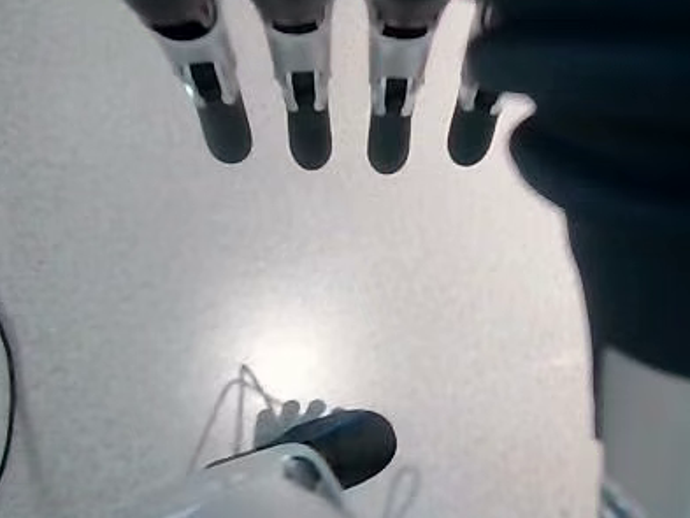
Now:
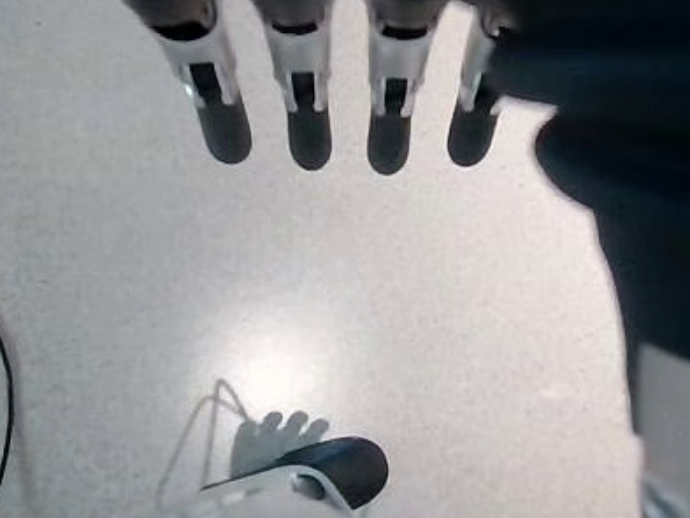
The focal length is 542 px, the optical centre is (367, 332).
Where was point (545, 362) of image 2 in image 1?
[555, 329]
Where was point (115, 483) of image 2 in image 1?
[120, 462]
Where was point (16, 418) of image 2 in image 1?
[19, 400]
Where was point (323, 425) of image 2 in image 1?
[326, 402]
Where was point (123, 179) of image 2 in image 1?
[117, 156]
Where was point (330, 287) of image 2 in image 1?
[332, 258]
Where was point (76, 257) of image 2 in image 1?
[72, 236]
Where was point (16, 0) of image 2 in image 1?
out of view
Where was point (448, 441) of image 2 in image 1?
[457, 411]
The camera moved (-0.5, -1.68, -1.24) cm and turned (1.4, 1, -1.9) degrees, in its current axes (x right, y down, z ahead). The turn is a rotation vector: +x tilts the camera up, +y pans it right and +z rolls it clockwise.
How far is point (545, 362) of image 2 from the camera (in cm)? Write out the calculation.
Match in image 1: (555, 329)
Lens distortion: small
Without the rotation = (555, 329) rotated by (-1.4, -1, 1.9) degrees = (544, 348)
Shift in y = 348 - 362 = -14 px
Pixels from centre = 348 - 332 = 16 px
Depth = (focal length * move down - pixels from centre * move ahead) / shift = (542 * (-1.68) - 16 * (-1.24)) / (-14) = (-910.56 - (-19.84)) / (-14) = -890.72 / (-14) = 63.6 cm
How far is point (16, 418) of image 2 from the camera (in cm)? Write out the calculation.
Match in image 1: (19, 400)
Lens distortion: small
Without the rotation = (19, 400) rotated by (-1.4, -1, 1.9) degrees = (2, 402)
Shift in y = 402 - 418 = -16 px
Pixels from centre = 402 - 332 = 70 px
Depth = (focal length * move down - pixels from centre * move ahead) / shift = (542 * (-1.68) - 70 * (-1.24)) / (-16) = (-910.56 - (-86.8)) / (-16) = -823.76 / (-16) = 51.5 cm
